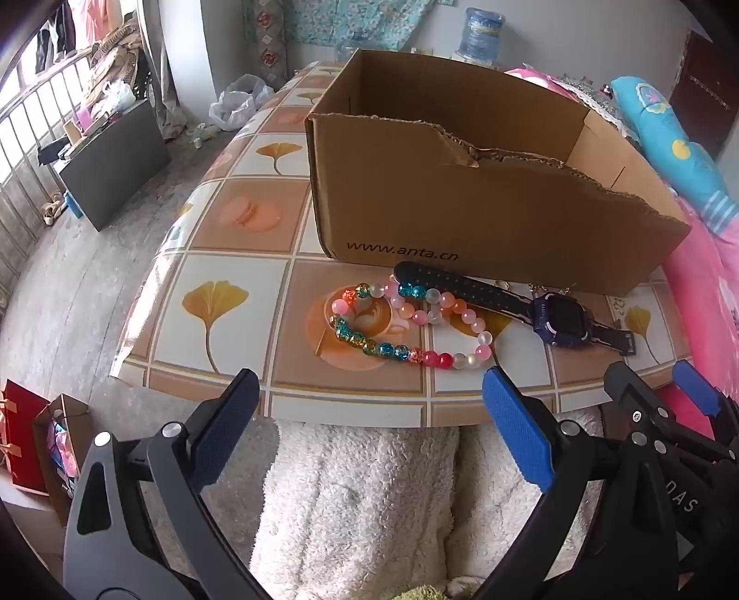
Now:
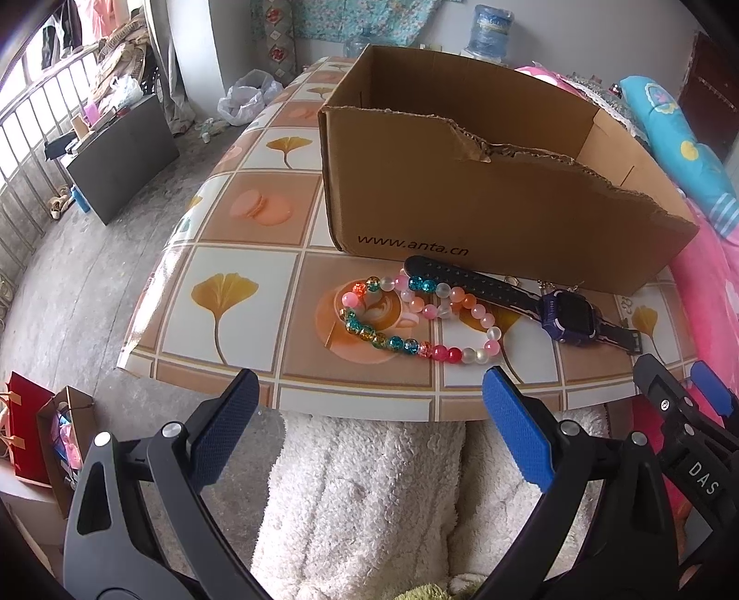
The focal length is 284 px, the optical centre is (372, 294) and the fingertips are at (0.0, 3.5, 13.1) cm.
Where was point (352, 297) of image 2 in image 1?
[342, 304]
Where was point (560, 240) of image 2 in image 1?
[549, 243]
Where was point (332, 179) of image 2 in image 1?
[320, 186]
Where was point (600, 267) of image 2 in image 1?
[592, 269]
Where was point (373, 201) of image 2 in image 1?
[360, 207]
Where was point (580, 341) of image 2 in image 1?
[573, 344]
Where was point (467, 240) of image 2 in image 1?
[457, 245]
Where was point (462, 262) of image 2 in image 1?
[452, 267]
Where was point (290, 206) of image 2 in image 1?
[279, 212]
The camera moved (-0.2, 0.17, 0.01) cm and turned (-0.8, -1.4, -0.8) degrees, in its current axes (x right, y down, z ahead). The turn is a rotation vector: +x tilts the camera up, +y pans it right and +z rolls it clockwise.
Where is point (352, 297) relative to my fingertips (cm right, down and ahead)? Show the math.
Same point in image 1: (342, 304)
Lens distortion: small
With the camera's turn undone = (342, 304) rotated by (0.8, 1.4, 0.8) degrees = (349, 300)
Disparity in x = 349 − 352 = -3 px, too small to triangulate
Depth by eye ≈ 19.0 cm
Right of the camera = (x − centre x) × depth ÷ focal length = (352 − 372) × 19.0 ÷ 284 = -1.3 cm
Down from the camera = (y − centre y) × depth ÷ focal length = (297 − 294) × 19.0 ÷ 284 = 0.2 cm
From the fingertips = (right, down, depth) − fingertips = (-1.3, 0.2, 19.0) − (0.0, 3.5, 13.1) = (-1.3, -3.3, 5.9) cm
If I closed now, would that point be between the fingertips? no
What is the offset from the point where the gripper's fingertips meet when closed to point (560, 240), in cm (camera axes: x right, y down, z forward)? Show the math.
Same point in image 1: (549, 243)
Lens distortion: too large to triangulate
Depth by eye ≈ 16.6 cm
Right of the camera ≈ 13.2 cm
Down from the camera ≈ -3.8 cm
From the fingertips = (right, down, depth) − fingertips = (13.2, -3.8, 16.6) − (0.0, 3.5, 13.1) = (13.2, -7.3, 3.5) cm
If I closed now, would that point be between the fingertips? no
